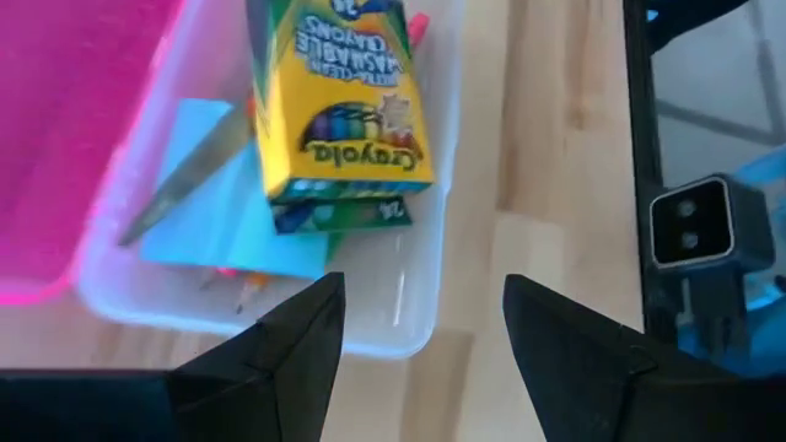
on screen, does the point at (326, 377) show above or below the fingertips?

below

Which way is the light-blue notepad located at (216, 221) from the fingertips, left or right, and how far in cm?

left by 8

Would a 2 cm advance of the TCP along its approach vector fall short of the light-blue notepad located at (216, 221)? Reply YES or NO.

YES

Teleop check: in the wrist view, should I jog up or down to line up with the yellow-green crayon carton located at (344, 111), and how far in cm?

up by 4

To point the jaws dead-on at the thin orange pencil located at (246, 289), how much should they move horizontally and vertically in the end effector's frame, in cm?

left by 8, down by 4

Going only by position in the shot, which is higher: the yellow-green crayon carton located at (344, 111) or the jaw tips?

the yellow-green crayon carton located at (344, 111)

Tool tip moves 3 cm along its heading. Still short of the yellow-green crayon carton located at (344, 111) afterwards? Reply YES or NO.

YES

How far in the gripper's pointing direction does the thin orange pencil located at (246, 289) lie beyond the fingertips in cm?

7

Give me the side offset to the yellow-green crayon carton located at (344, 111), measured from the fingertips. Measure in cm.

left by 3

